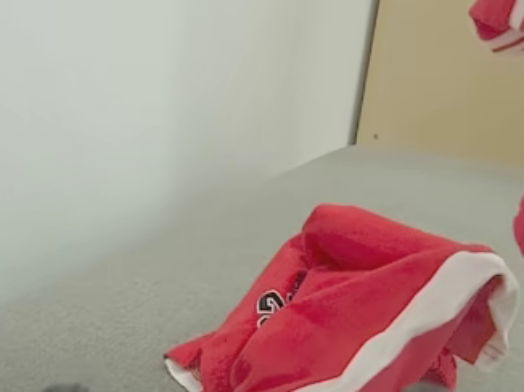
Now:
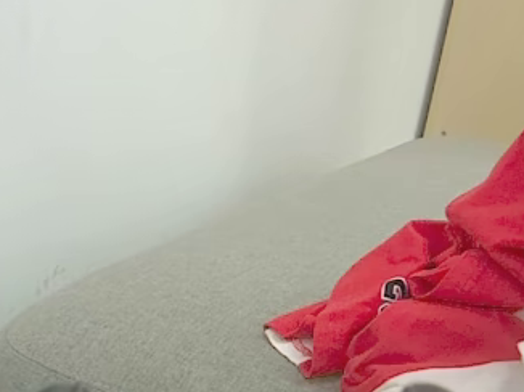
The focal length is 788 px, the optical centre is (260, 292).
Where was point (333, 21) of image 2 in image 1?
[255, 34]
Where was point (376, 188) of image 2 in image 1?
[290, 205]
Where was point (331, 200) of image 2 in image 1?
[244, 219]
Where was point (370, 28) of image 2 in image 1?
[295, 38]
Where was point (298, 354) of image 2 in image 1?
[195, 383]
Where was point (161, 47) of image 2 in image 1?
[75, 70]
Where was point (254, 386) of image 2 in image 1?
out of view
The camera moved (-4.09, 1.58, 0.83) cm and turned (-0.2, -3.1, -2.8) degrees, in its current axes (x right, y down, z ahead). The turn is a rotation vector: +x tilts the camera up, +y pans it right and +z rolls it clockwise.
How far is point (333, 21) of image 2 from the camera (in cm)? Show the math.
Match in image 1: (255, 34)
Lens distortion: small
Without the rotation = (255, 34) rotated by (0.2, 3.1, 2.8) degrees = (310, 32)
Disparity in x = 310 − 333 = -23 px
Pixels from centre = 310 − 260 = 50 px
Depth = (focal length × move right − pixels from centre × move ahead) ÷ disparity = (788 × (-4.09) − 50 × 0.83) ÷ (-23) = (-3222.92 − 41.5) ÷ (-23) = -3264.42 ÷ (-23) = 141.9 cm
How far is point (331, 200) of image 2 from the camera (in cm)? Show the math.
Match in image 1: (244, 219)
Lens distortion: small
Without the rotation = (244, 219) rotated by (0.2, 3.1, 2.8) degrees = (290, 217)
Disparity in x = 290 − 331 = -41 px
Pixels from centre = 290 − 260 = 30 px
Depth = (focal length × move right − pixels from centre × move ahead) ÷ disparity = (788 × (-4.09) − 30 × 0.83) ÷ (-41) = (-3222.92 − 24.9) ÷ (-41) = -3247.82 ÷ (-41) = 79.2 cm
